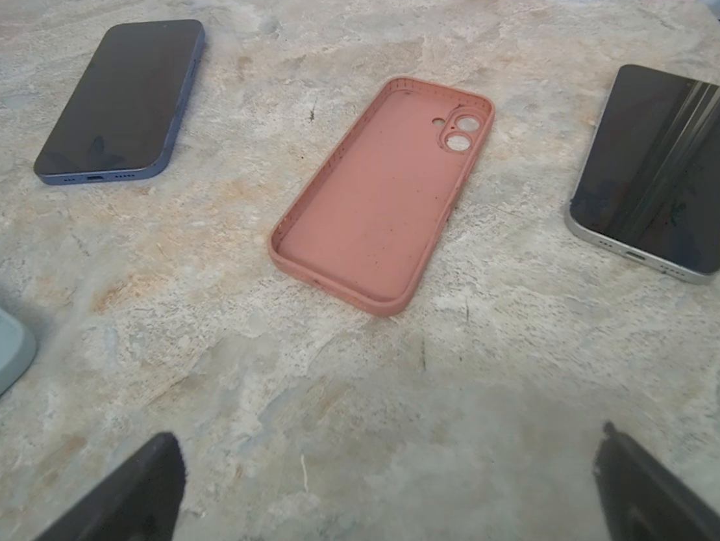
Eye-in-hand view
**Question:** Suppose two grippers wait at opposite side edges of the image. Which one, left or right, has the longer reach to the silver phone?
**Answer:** Left

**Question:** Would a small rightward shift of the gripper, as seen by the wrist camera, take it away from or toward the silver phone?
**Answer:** Toward

